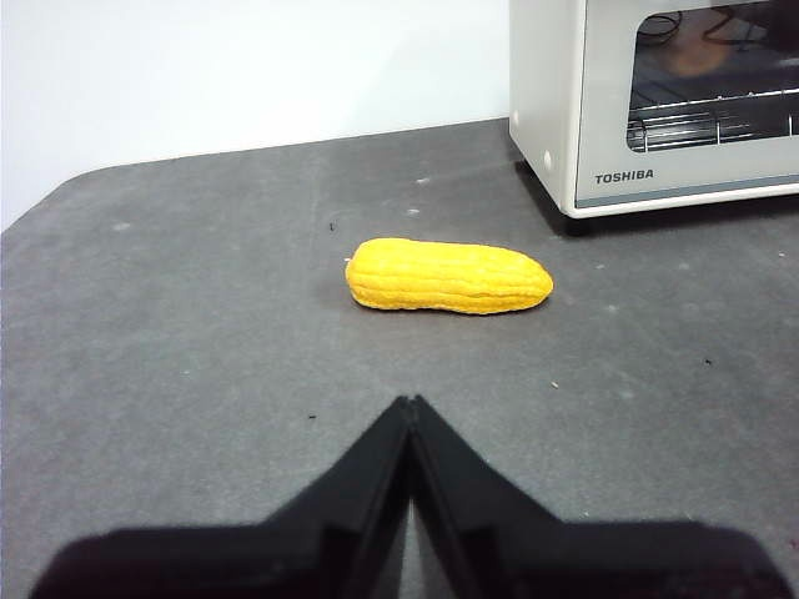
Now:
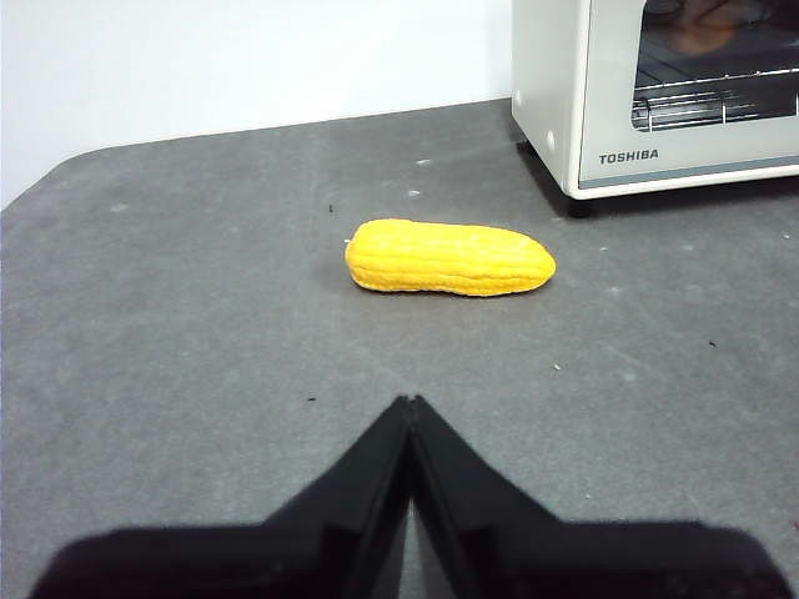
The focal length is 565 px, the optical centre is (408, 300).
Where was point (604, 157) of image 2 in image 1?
[600, 177]
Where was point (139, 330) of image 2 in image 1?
[141, 348]
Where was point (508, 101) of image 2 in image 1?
[506, 121]
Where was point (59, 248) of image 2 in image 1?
[62, 267]
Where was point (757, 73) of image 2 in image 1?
[749, 94]
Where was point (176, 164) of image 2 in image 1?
[179, 183]
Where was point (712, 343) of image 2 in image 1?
[708, 361]
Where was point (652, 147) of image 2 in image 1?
[647, 167]
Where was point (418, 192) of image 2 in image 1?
[418, 211]
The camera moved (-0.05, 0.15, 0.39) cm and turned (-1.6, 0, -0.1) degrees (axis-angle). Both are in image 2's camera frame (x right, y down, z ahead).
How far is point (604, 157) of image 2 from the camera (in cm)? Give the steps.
In image 1: (600, 177)
Lens distortion: small
Without the rotation = (600, 177) rotated by (1.6, 0, 0.1) degrees = (601, 161)
Shift in y = 161 - 157 = 4 px, too small to triangulate
Depth ≈ 39.9 cm
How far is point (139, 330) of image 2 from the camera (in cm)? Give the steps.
In image 1: (141, 348)
Lens distortion: small
Without the rotation = (141, 348) rotated by (1.6, 0, 0.1) degrees = (141, 332)
Shift in x = 141 - 139 = 2 px, too small to triangulate
Depth ≈ 37.6 cm
